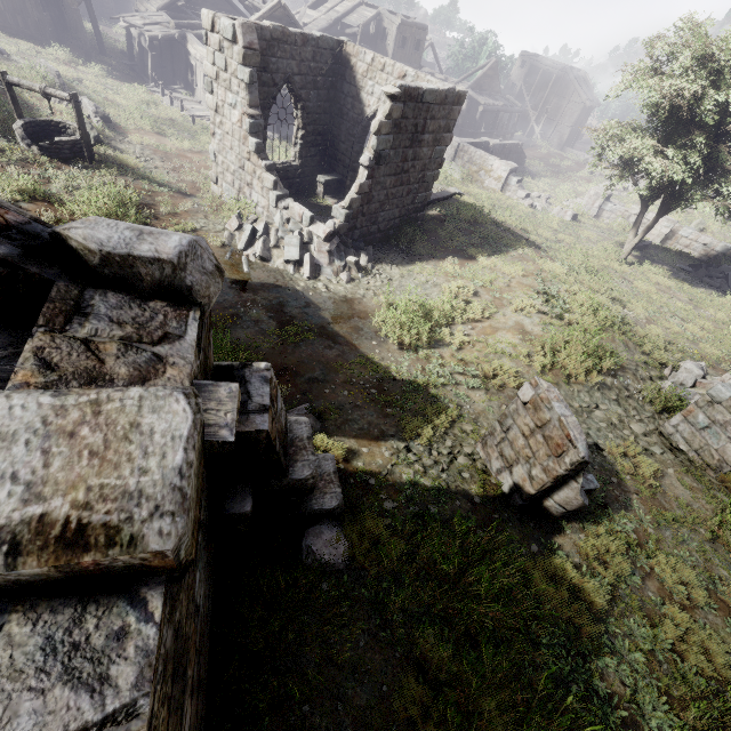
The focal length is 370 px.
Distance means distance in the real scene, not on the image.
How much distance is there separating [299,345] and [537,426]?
203 inches

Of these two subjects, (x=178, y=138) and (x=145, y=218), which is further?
(x=178, y=138)

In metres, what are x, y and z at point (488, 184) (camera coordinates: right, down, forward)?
(8.95, -13.20, 26.66)

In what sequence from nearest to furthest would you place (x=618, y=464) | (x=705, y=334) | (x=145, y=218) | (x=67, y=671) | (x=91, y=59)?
(x=67, y=671)
(x=618, y=464)
(x=145, y=218)
(x=705, y=334)
(x=91, y=59)

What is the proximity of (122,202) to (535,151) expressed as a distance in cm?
5044

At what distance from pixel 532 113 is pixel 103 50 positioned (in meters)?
55.7

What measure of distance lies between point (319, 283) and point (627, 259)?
18147mm

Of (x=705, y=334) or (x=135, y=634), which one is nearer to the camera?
(x=135, y=634)

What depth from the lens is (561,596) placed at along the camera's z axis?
4664 mm

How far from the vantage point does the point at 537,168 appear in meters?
39.2

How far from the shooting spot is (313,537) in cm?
457

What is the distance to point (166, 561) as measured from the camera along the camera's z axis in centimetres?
123

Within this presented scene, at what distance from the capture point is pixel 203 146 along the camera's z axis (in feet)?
60.7

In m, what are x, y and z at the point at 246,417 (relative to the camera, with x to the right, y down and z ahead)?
(-1.02, 0.44, 3.11)

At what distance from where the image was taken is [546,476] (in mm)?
5172

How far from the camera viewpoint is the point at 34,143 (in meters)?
12.2

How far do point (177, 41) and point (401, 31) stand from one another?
20271mm

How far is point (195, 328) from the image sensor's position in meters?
2.03

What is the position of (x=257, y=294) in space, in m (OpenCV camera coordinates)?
(-2.83, -1.87, 9.57)

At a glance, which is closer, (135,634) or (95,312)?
(135,634)

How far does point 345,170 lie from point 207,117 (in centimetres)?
1329

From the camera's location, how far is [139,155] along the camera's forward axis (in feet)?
48.9

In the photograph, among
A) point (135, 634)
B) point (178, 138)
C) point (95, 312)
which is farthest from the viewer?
point (178, 138)
